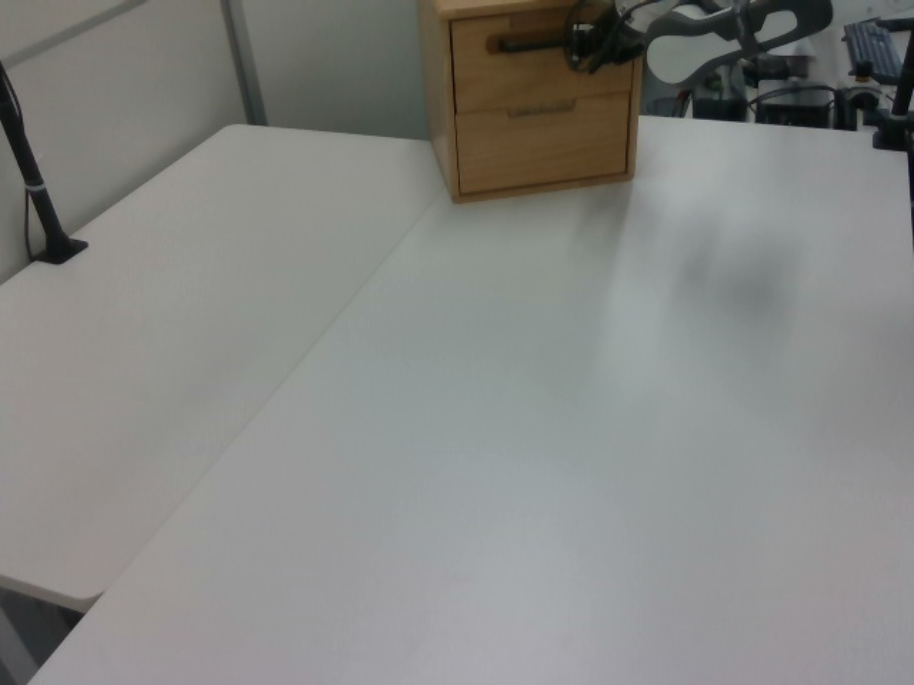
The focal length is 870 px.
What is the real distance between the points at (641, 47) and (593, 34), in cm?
9.2
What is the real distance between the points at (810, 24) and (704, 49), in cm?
13.4
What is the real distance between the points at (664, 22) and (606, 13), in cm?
18.6
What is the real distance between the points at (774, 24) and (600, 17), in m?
0.34
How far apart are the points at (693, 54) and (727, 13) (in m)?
0.07
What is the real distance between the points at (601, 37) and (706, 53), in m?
0.27
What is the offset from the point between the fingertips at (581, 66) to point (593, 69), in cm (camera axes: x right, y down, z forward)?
1.8, 0.7, -0.7
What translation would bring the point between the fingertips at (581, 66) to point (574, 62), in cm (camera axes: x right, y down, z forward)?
-1.5, 0.1, -2.6
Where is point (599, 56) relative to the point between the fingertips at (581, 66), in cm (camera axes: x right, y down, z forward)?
2.5, -0.9, -2.2
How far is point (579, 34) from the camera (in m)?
1.34
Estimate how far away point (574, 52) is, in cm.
138.1
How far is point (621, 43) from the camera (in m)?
1.31
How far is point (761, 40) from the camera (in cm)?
105.4
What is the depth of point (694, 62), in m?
1.12
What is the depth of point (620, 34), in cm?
129.4
